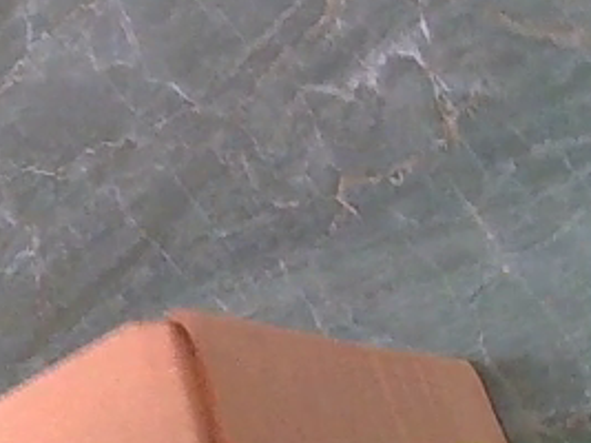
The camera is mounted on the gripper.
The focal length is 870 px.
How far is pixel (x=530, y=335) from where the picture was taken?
Around 19.1 cm.
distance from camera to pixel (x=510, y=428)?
That's 19.0 cm.
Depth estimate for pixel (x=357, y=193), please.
The depth is 21.6 cm.
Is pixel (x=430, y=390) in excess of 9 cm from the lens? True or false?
true
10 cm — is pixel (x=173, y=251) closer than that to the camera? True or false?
false
